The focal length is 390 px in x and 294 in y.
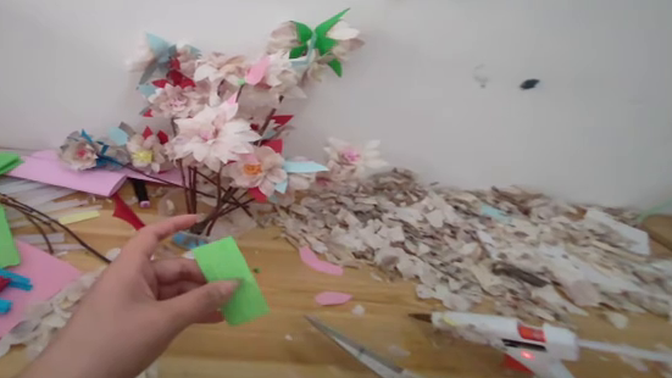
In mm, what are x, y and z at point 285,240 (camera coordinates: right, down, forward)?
(-66, 85, 515)

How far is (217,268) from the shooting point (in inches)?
9.64

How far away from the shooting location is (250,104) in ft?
1.460

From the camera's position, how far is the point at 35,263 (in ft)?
1.153

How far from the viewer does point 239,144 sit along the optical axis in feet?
1.196

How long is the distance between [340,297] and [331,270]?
4.4 cm

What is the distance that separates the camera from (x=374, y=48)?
0.517 m

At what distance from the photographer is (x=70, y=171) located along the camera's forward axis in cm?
45.8

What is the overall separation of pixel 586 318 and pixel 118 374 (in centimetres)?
53.3

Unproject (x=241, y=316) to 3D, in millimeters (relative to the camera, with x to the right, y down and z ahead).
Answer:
(-57, 99, 243)

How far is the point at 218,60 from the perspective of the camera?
0.393m

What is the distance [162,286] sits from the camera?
237mm

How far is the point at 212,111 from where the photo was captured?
0.365 m

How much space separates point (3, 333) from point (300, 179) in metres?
0.328

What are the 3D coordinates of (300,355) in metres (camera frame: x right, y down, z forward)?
(-0.038, 0.195, 0.394)
